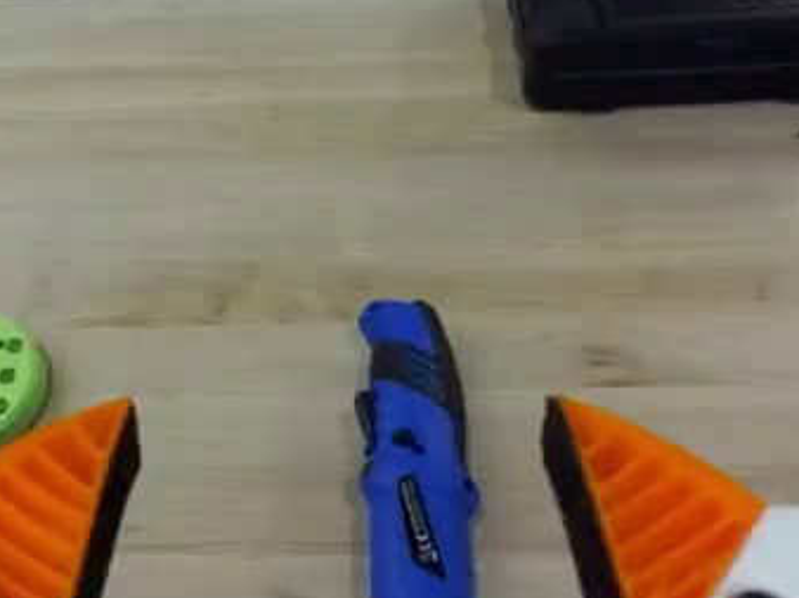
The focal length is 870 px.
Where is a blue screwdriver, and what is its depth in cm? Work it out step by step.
Location: (419, 485)
Opposite edges: (371, 534), (470, 526)
Apparent size = sqrt((470 - 371)^2 + (534 - 526)^2) = 99 px
Actual size: about 4.6 cm
Depth = focal length * actual size / apparent size = 870 * 4.6 / 99 = 40.4 cm
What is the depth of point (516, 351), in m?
0.482
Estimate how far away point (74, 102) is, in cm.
60.5
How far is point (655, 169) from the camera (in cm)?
54.1
